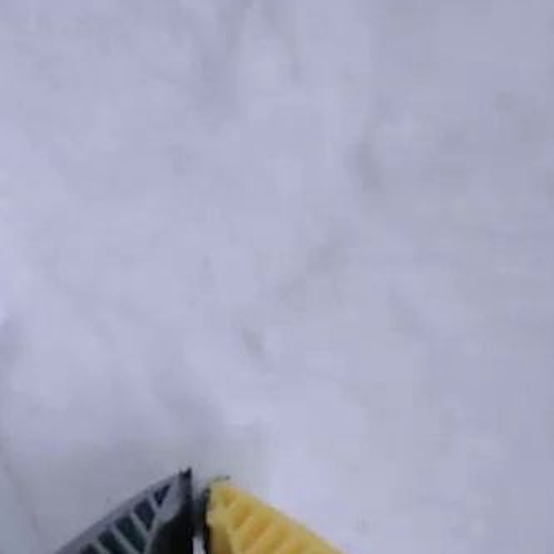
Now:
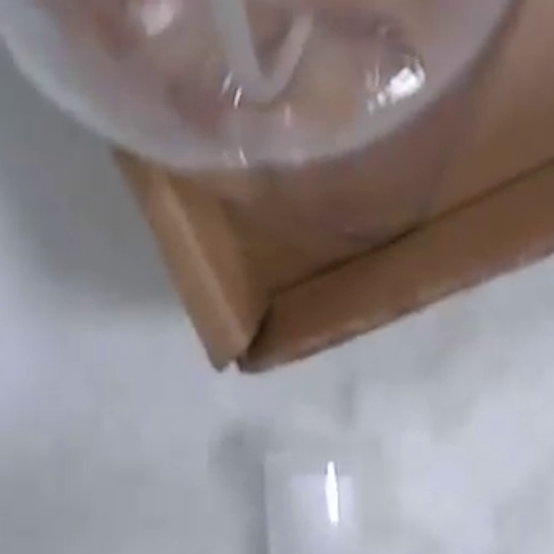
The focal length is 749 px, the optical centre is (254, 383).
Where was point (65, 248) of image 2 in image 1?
out of view
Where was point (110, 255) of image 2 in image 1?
out of view
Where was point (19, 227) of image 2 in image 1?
out of view
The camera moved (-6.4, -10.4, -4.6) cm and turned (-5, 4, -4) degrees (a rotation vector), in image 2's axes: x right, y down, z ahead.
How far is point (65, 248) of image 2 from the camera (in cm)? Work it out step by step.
In image 1: out of view, so can't triangulate
Depth by eye ≈ 12.6 cm
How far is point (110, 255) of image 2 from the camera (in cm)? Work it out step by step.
In image 1: out of view, so can't triangulate
Depth by eye ≈ 12.6 cm
